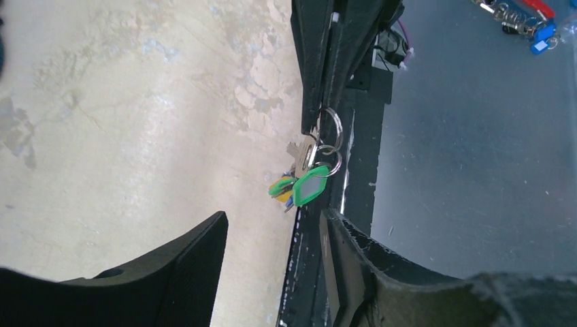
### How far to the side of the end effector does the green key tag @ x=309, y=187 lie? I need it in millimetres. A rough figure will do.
right 16

